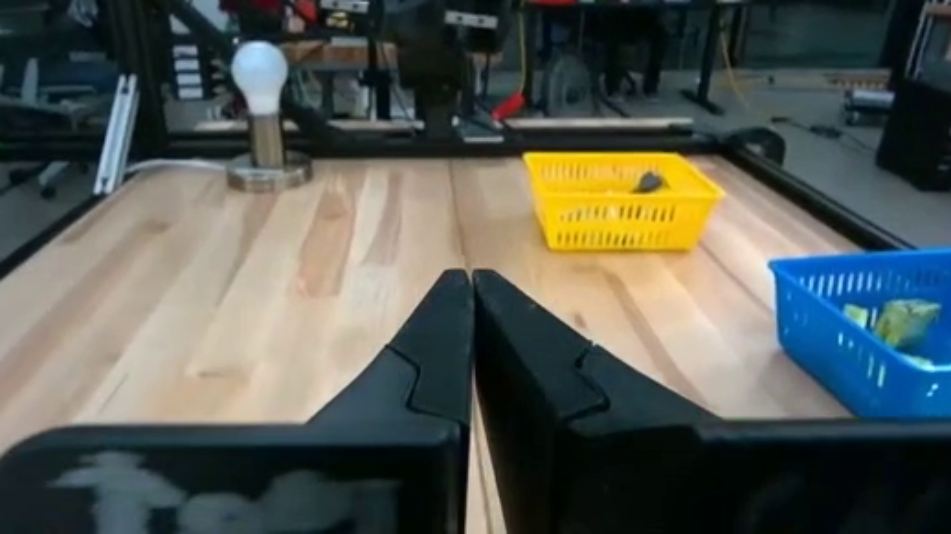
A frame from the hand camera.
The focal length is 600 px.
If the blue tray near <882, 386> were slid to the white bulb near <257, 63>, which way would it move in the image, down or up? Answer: up
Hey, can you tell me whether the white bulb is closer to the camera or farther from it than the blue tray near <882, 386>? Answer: farther
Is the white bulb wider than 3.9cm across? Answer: Yes.
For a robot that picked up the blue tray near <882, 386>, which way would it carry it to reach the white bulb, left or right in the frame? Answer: left
